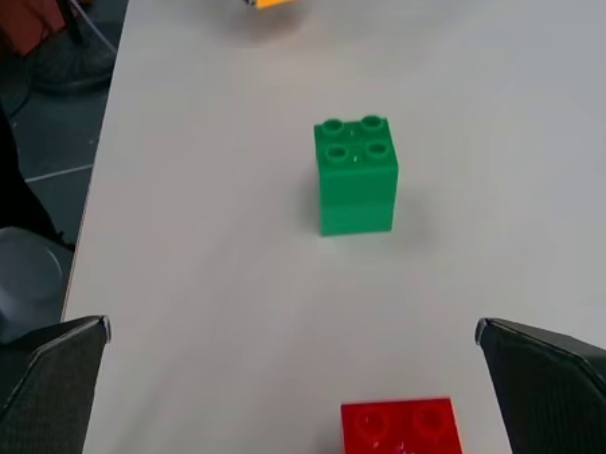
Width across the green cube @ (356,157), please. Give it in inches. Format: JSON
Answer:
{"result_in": 1.1}
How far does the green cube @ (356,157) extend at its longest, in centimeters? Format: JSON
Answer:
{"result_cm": 4.4}
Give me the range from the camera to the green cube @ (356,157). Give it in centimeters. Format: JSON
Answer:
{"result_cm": 19.9}
